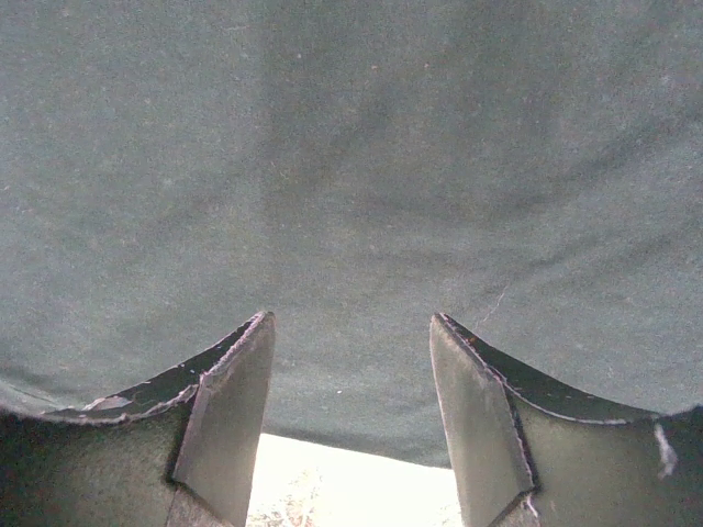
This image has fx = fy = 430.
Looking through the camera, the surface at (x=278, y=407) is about 24.2 centimeters away.
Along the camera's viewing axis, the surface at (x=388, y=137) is 16.9 centimeters out.
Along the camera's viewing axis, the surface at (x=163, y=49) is 16.9 centimeters out.
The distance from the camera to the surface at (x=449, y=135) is 16.4 centimeters.
